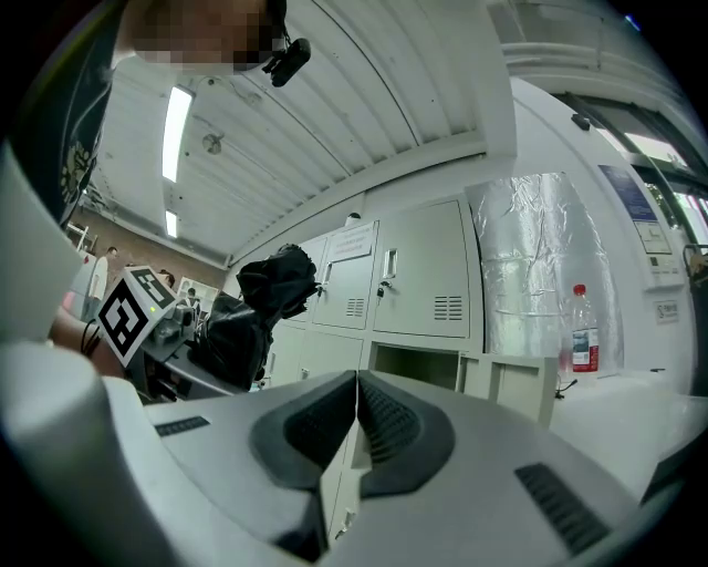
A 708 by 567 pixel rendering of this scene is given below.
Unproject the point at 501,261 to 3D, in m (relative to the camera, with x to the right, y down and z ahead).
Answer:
(0.423, -0.070, 0.392)

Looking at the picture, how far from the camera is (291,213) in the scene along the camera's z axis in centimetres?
218.7

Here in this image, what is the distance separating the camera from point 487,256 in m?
0.422

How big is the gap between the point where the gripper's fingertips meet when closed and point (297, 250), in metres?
0.160

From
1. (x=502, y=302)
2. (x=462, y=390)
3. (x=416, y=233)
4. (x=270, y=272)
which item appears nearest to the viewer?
(x=270, y=272)

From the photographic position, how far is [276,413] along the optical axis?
0.051 meters

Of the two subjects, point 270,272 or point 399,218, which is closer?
point 270,272

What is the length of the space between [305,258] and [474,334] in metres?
0.383

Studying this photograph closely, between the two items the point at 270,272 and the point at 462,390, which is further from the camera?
the point at 462,390

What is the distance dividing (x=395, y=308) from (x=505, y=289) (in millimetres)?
317

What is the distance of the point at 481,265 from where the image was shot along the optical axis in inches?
16.78

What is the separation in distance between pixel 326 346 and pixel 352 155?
163.5 cm

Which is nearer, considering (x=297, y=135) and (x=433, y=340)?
(x=433, y=340)

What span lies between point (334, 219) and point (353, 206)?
0.910ft

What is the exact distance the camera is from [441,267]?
42.5 centimetres

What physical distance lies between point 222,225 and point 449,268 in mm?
3633

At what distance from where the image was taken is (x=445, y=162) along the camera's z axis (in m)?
1.067

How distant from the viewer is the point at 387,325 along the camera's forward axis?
465mm

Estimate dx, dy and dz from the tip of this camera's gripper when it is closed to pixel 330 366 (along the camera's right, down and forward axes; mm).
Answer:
(-80, 219, 425)

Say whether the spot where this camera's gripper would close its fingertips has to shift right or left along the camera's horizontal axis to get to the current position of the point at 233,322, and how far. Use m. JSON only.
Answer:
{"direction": "left", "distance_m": 0.111}

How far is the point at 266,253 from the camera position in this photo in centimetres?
280.8

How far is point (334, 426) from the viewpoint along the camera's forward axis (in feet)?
0.242

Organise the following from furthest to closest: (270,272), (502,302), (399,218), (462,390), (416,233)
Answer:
(399,218), (416,233), (502,302), (462,390), (270,272)

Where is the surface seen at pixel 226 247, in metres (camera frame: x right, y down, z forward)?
(-3.130, -0.927, 3.397)

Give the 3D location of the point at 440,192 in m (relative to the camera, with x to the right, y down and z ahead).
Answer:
(0.601, -0.663, 1.017)

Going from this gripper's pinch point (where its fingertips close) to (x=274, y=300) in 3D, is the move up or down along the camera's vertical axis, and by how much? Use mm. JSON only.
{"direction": "up", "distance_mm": 36}

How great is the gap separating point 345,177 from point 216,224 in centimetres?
268.0
